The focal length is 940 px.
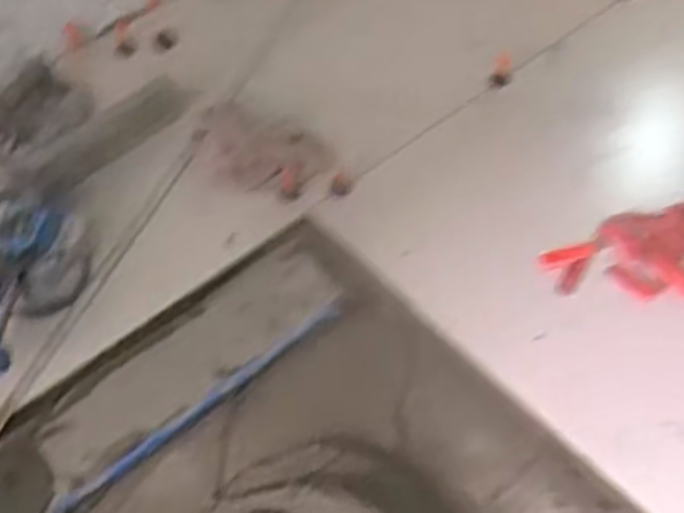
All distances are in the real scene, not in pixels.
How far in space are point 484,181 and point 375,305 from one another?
255 mm

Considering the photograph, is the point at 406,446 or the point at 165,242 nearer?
the point at 406,446

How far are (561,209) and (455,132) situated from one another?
0.19 metres

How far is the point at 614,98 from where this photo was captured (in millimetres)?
1462

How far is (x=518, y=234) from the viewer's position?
4.206ft

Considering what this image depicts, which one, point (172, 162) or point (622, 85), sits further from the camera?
point (622, 85)

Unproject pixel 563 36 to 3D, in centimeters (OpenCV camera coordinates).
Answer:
(34.7, -34.6, 148.0)

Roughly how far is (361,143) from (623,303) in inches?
16.63

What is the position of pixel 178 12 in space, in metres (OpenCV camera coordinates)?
(-0.265, -0.396, 1.522)

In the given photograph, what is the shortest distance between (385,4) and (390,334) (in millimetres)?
555

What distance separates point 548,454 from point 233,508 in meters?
0.37

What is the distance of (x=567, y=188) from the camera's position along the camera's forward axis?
1.37 m

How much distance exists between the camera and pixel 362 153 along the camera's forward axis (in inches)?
52.61

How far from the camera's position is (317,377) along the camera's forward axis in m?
1.19

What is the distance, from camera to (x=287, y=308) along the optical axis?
4.136ft

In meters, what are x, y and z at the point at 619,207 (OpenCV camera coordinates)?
(0.401, -0.071, 1.366)

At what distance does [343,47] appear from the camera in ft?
4.63

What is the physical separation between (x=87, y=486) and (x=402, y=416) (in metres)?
0.39

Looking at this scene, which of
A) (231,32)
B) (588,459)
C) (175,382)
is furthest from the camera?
(231,32)

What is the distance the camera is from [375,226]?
128.3cm

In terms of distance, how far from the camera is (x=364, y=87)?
137.7cm

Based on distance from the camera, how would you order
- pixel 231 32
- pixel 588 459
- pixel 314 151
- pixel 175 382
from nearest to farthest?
pixel 588 459, pixel 175 382, pixel 314 151, pixel 231 32

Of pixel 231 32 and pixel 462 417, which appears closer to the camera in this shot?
pixel 462 417
